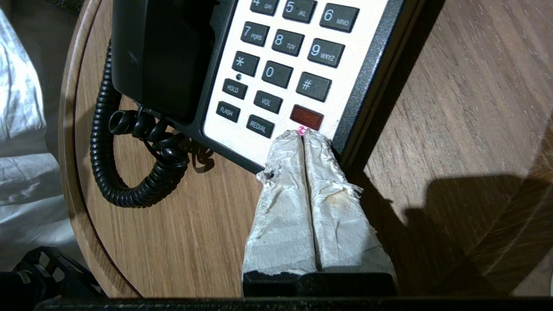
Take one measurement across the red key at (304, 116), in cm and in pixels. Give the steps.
Physical size ≈ 1.5 cm
Edge pixels: (292, 111), (321, 123)
Apparent size = √((321 − 292)² + (123 − 111)²) = 31 px
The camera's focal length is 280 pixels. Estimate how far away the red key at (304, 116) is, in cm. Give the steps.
Depth = focal length × physical size / apparent size = 280 × 1.5 / 31 = 13.5 cm
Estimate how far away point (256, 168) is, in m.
0.140
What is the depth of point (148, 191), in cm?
20.3
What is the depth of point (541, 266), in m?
0.106
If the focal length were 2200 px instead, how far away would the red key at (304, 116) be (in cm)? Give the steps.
Depth = focal length × physical size / apparent size = 2200 × 1.5 / 31 = 106.5 cm
